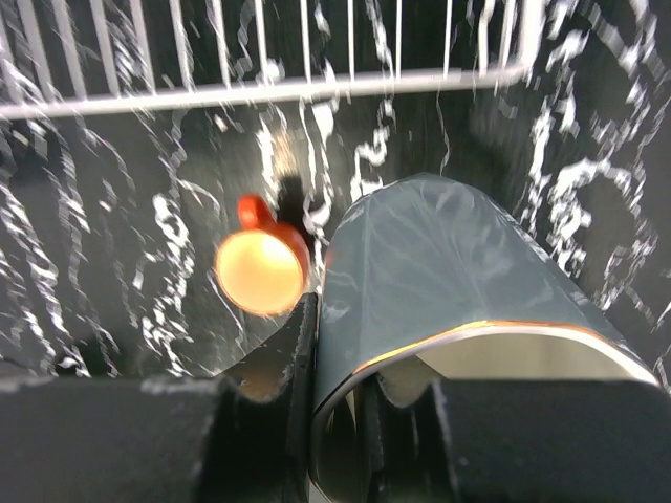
<question>Work out whether the spot at [117, 125] or the spot at [20, 305] is the more distant one.</question>
<answer>spot at [20, 305]</answer>
<question>Estimate the camera's range to the spot at [38, 26]. In cm, please. Leave out the unit.</question>
<answer>31.0</answer>
<question>I'd like the distance from the camera to the spot at [268, 145]. In cm, please. Leave out the unit.</question>
<answer>30.5</answer>
<question>From this vantage point, how far off is the spot at [209, 369] in cm? Leave out the unit.</question>
<answer>39.9</answer>
<question>Which is further into the scene, the spot at [106, 152] or the spot at [469, 282]?</question>
<answer>spot at [106, 152]</answer>
